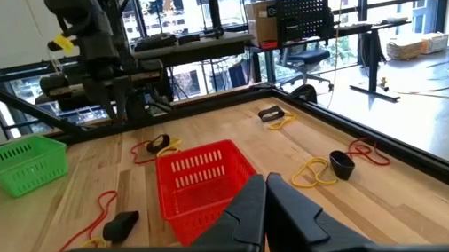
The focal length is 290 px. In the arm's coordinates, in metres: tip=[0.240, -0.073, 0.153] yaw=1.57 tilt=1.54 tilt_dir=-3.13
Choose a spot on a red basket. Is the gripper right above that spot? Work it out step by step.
Red basket: pixel (199, 183)
Spot straight below the gripper: below the picture
Offset right in the picture ≈ -0.095 m
Offset up in the picture ≈ 0.282 m
Picture right, in the arm's axes = (cos(yaw), sin(yaw)) = (cos(1.57), sin(1.57)) = (0.001, 1.000)
Picture up, in the arm's axes = (-sin(yaw), cos(yaw)) = (-1.000, 0.001)
Move = offset right · picture right + offset up · picture up = -0.095 · (0.001, 1.000) + 0.282 · (-1.000, 0.001) = (-0.282, -0.095) m
Target = tip + move = (0.240, -0.073) + (-0.282, -0.095) = (-0.042, -0.168) m
Length of the move = √((-0.282)² + (-0.095)²) = 0.298 m
Lined up (within 0.02 m)? 0.298 ≥ 0.02, so no
